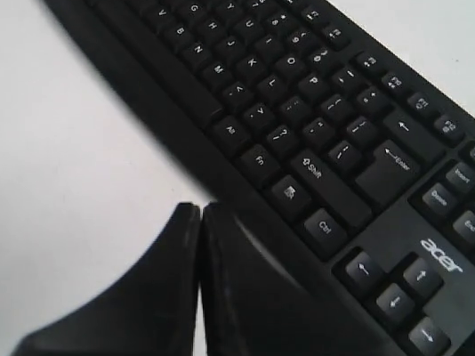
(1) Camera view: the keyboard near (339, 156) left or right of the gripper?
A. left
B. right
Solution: B.
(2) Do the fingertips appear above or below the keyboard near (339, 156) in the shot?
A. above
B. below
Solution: B.
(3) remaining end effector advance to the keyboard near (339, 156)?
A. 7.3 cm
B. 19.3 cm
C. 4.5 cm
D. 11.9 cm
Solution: D.
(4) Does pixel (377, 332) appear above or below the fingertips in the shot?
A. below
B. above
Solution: A.
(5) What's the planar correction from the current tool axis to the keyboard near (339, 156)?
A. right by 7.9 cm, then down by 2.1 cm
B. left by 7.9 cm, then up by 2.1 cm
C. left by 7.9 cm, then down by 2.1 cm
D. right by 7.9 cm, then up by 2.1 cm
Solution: A.
